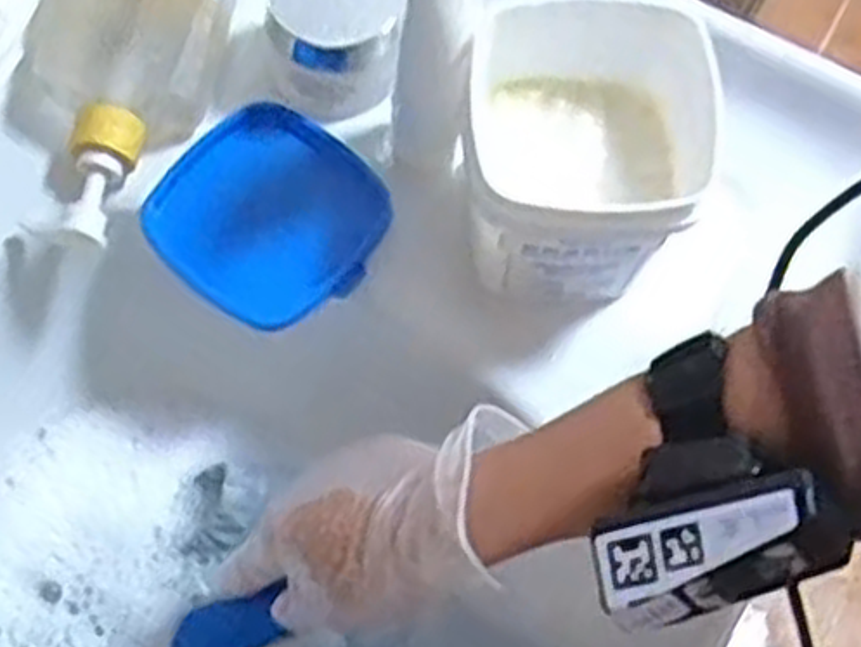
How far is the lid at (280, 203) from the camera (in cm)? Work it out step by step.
Edge pixels: (191, 146), (352, 291)
Real size ~ 9.8 cm
Apparent size = sqrt((352 - 191)**2 + (291 - 146)**2) = 217 px
Focal length ~ 1200 px
Depth = focal length * real size / apparent size = 1200 * 9.8 / 217 = 54.2 cm
